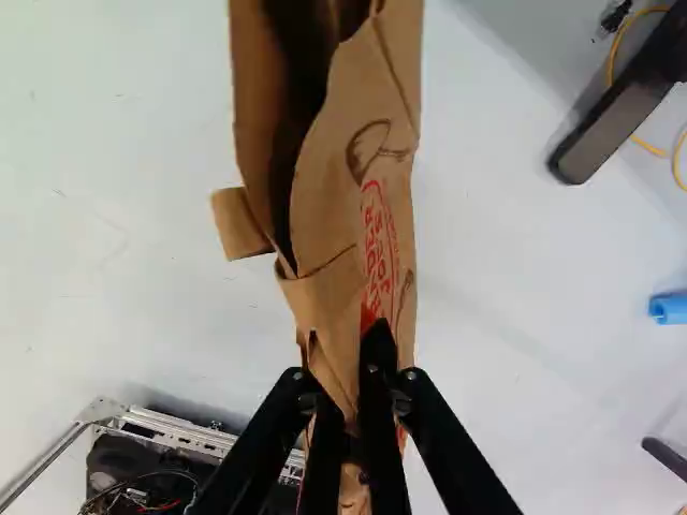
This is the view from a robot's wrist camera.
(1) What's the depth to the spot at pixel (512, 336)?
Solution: 54.3 cm.
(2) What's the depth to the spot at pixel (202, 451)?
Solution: 49.4 cm.
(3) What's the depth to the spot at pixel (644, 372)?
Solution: 58.5 cm.
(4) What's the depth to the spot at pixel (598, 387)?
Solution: 59.3 cm.
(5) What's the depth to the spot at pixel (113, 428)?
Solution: 46.9 cm.
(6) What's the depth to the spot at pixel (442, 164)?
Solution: 43.9 cm.
